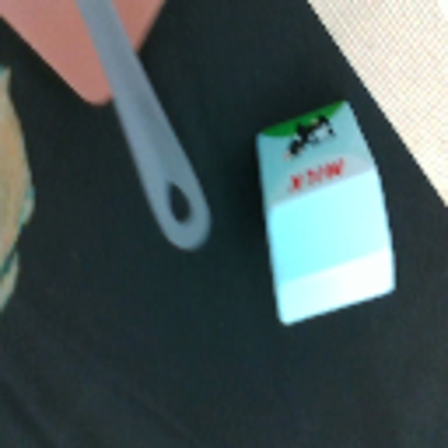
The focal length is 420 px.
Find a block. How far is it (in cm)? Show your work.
Pixel: (323, 218)
Opposite edges: (269, 221), (383, 202)
Apparent size = sqrt((383 - 269)^2 + (221 - 202)^2) = 116 px
True size ≈ 5.1 cm
Depth = focal length * true size / apparent size = 420 * 5.1 / 116 = 18.5 cm
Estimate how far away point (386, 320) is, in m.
0.259
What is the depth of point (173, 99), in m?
0.210
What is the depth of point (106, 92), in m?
0.199
